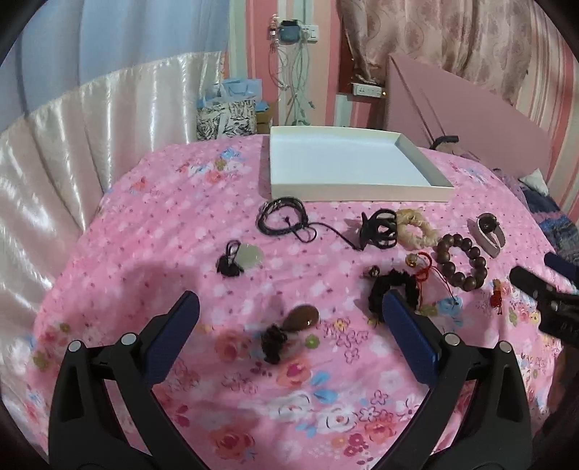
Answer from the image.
### Which has more distance from the camera: the spot at x=180, y=140 or the spot at x=266, y=43? Return JSON.
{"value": "spot at x=266, y=43"}

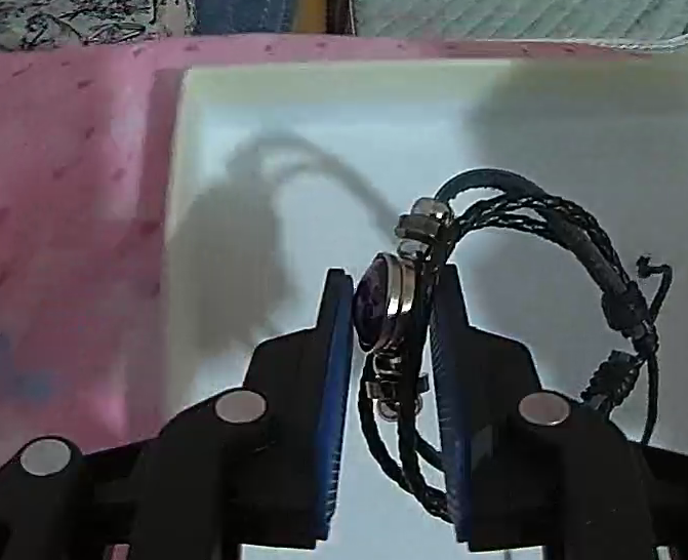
### Which has more distance from the camera: the spot at x=73, y=185 or the spot at x=639, y=30? Return JSON.
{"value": "spot at x=639, y=30"}

